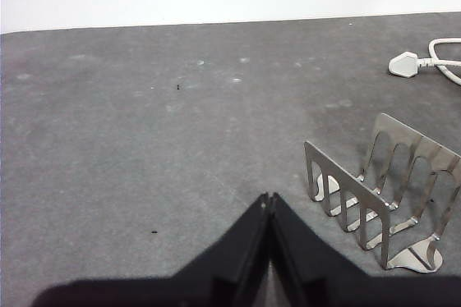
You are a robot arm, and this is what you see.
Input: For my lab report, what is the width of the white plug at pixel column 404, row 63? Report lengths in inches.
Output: 1.5 in.
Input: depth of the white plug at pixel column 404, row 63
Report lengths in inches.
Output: 19.9 in.
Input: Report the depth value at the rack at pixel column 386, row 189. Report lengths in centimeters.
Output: 31.7 cm.
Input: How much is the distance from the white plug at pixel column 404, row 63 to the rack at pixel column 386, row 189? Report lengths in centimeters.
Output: 24.8 cm.
